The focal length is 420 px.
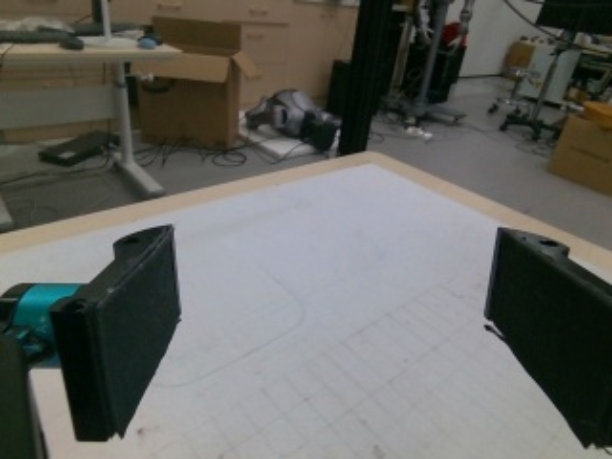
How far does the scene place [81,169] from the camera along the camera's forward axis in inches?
78.68

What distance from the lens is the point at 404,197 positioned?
1.930ft

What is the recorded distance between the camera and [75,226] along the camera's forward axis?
461mm

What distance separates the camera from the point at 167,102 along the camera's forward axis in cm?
224.7

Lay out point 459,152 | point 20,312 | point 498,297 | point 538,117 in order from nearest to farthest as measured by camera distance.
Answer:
point 20,312 → point 498,297 → point 459,152 → point 538,117

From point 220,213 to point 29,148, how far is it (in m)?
2.184

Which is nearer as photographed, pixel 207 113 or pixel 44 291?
pixel 44 291

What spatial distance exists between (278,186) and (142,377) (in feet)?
1.651

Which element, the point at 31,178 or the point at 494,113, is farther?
the point at 494,113

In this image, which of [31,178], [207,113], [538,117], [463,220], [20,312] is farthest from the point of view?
[538,117]

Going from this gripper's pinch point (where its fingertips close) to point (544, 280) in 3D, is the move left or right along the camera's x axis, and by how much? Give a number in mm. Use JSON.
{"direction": "right", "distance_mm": 40}

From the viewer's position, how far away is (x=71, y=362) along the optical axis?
0.208ft

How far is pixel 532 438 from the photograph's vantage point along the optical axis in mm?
278

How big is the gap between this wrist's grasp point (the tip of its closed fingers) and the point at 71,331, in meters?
0.067

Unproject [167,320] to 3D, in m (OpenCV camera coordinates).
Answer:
(-0.031, 0.020, 0.090)

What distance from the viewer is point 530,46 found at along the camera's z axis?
419.1 cm

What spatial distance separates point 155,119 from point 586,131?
8.198 ft

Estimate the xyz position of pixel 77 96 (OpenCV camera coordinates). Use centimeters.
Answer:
(-97.5, -56.8, 173.1)

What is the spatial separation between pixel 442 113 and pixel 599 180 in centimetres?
139.2

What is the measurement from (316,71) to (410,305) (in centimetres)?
314.6

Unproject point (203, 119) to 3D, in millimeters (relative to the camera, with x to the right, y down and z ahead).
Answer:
(-572, -615, 2300)

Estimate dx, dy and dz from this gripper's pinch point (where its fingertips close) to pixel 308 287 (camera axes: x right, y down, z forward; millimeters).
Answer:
(-4, 47, 274)

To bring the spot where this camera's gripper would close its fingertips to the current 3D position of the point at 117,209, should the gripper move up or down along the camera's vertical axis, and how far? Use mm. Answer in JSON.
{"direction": "up", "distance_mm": 33}

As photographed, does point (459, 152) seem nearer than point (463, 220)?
No

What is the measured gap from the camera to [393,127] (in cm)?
323.9

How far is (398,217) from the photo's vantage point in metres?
0.535

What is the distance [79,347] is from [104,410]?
12 mm
